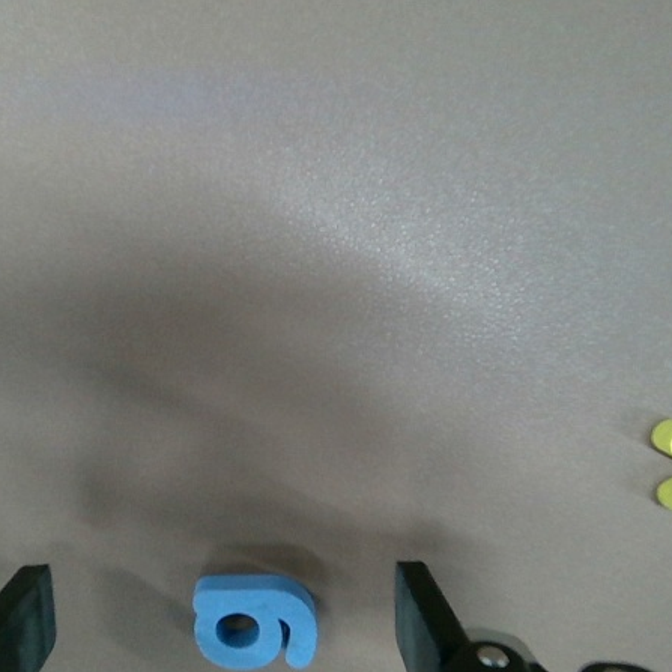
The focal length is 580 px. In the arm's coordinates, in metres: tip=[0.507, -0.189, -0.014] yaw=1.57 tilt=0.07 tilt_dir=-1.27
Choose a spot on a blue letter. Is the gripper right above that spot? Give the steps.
Blue letter: at (253, 624)
Spot straight below the gripper: (225, 573)
Gap right in the picture ≈ 0.008 m
Gap up in the picture ≈ -0.012 m
Picture right, in the arm's axes = (cos(yaw), sin(yaw)) = (cos(1.57), sin(1.57)) = (0.001, 1.000)
Picture up, in the arm's axes = (-sin(yaw), cos(yaw)) = (-1.000, 0.001)
Move = gap right * picture right + gap up * picture up = 0.008 * (0.001, 1.000) + (-0.012) * (-1.000, 0.001) = (0.012, 0.008) m
Target = tip + move = (0.507, -0.189) + (0.012, 0.008) = (0.519, -0.181) m
Distance to move = sqrt(0.012^2 + 0.008^2) = 0.014 m
Lined up (within 0.02 m)? 0.014 < 0.02, so yes
